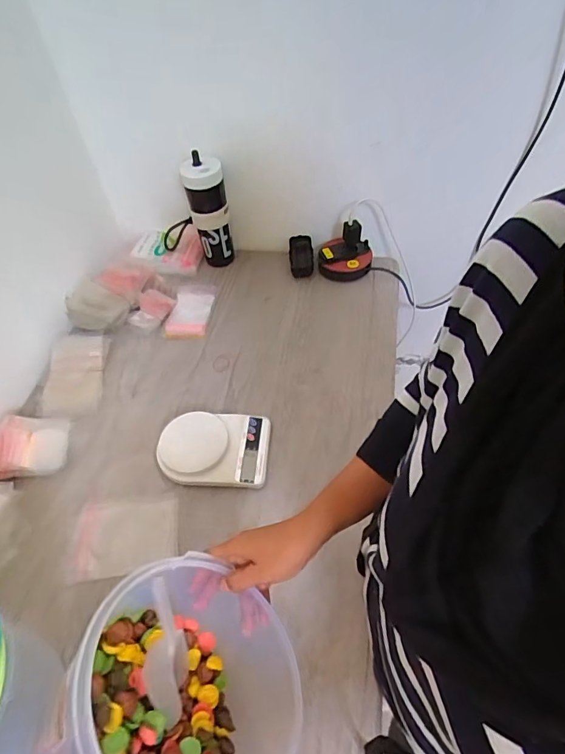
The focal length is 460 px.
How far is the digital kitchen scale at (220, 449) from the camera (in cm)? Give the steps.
Edges: (156, 445), (268, 454)
Physical size ≈ 18.7 cm
Size in pixels = √((268 − 156)² + (454 − 445)²) = 112 px
Depth = focal length × physical size ÷ size in pixels = 460 × 18.7 ÷ 112 = 76.8 cm
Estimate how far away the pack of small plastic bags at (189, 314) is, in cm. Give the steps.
Edges: (189, 285), (189, 337)
Physical size ≈ 11.4 cm
Size in pixels = 337 − 285 = 52 px
Depth = focal length × physical size ÷ size in pixels = 460 × 11.4 ÷ 52 = 100.8 cm
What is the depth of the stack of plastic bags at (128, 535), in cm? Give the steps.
Edges: (69, 544), (177, 532)
Physical size ≈ 16.7 cm
Size in pixels = √((177 − 69)² + (544 − 532)²) = 109 px
Depth = focal length × physical size ÷ size in pixels = 460 × 16.7 ÷ 109 = 70.5 cm
